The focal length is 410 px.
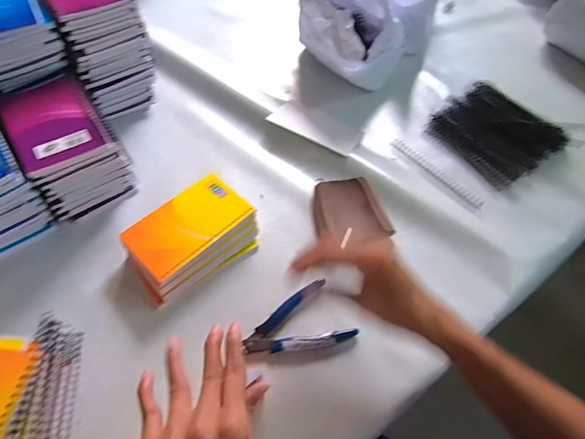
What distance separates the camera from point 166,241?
43.9cm

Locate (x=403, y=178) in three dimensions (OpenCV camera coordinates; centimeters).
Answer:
(15.1, -5.6, 54.8)

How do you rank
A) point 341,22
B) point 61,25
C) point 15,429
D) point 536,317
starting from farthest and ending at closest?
point 536,317, point 341,22, point 61,25, point 15,429

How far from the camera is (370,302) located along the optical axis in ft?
1.152

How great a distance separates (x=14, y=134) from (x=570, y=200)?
678 millimetres

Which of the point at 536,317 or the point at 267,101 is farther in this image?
the point at 536,317

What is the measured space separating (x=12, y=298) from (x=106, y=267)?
0.102 meters

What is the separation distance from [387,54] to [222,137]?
281 millimetres

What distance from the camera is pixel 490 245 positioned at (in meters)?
0.500

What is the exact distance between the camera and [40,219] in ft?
1.516

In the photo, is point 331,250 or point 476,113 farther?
point 476,113

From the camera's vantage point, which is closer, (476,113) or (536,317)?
(476,113)

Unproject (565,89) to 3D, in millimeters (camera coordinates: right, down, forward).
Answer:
(480, -228, 696)

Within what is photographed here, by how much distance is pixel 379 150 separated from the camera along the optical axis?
0.574m

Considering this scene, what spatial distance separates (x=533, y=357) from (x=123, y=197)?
51.51 inches

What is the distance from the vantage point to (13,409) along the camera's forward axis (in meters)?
0.302

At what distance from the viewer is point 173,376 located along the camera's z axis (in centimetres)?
33.8

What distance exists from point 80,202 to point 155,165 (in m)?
0.111

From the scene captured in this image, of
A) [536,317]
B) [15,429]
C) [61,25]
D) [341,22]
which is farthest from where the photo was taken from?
[536,317]

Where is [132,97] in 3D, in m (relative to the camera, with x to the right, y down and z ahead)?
(-0.233, -0.179, 0.582)

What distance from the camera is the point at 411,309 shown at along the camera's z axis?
34.0cm

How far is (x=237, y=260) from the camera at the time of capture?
1.594 ft

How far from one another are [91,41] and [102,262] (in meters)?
0.269
